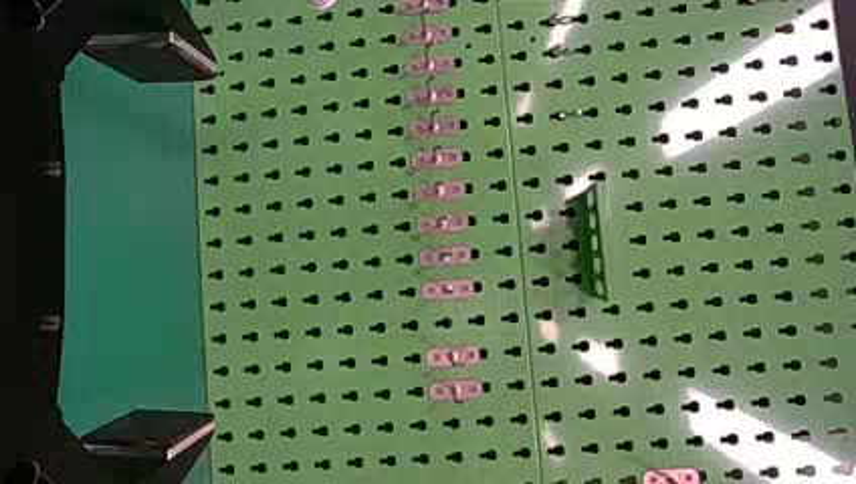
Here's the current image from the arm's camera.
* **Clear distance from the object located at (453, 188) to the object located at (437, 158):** 0.02 metres
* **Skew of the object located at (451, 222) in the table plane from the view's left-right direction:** 0 deg
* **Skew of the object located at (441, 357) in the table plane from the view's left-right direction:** 1 deg
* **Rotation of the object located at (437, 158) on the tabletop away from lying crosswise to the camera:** 1 deg
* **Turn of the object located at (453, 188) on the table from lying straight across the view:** 0 deg
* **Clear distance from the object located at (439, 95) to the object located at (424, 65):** 0.02 metres
